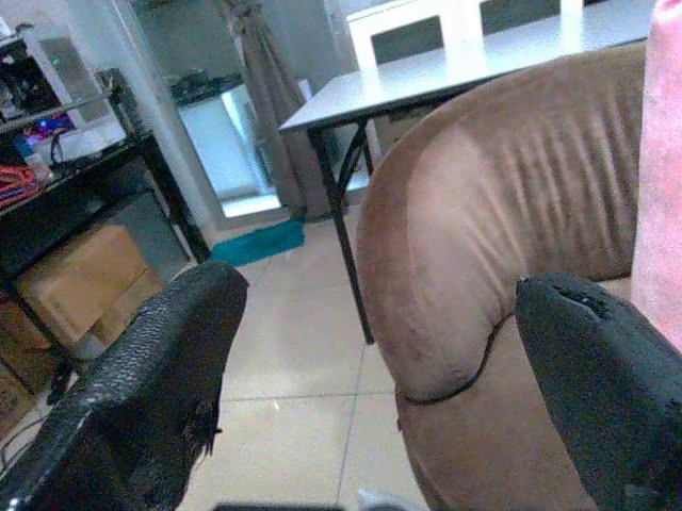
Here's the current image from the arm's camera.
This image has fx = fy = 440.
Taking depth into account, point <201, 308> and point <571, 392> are 6.8 cm apart.
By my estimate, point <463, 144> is 73.3 cm from the camera.
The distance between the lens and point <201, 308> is 7.6 cm.
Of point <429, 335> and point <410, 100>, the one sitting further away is point <410, 100>.
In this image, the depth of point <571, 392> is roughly 7.9 cm.
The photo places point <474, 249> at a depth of 69.4 cm.
